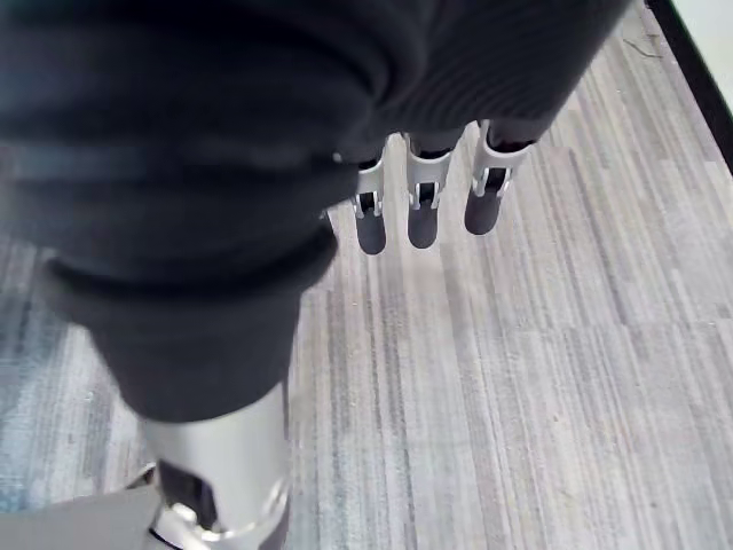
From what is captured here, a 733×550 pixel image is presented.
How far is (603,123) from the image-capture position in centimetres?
64.3

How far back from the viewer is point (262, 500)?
11.1 centimetres

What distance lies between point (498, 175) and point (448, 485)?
0.413 meters

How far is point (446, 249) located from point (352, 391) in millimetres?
253

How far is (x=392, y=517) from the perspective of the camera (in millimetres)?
423

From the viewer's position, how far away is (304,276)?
0.073m

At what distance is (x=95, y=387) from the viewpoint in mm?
445

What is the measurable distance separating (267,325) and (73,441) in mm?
490

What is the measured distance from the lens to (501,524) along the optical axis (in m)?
0.425

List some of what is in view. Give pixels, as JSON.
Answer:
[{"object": "floor", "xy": [549, 377]}]

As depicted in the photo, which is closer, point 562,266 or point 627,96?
point 562,266

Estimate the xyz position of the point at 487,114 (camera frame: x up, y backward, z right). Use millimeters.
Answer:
(37, -76, 29)

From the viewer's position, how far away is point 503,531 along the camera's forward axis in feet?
1.387

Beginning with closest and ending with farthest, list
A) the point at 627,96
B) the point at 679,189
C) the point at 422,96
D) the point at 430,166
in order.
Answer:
the point at 422,96, the point at 430,166, the point at 679,189, the point at 627,96

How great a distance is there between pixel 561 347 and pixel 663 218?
300 millimetres

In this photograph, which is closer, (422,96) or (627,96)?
(422,96)

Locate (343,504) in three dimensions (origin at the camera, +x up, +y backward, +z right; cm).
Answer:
(-24.9, -42.6, -0.7)

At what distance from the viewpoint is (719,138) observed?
0.642 metres
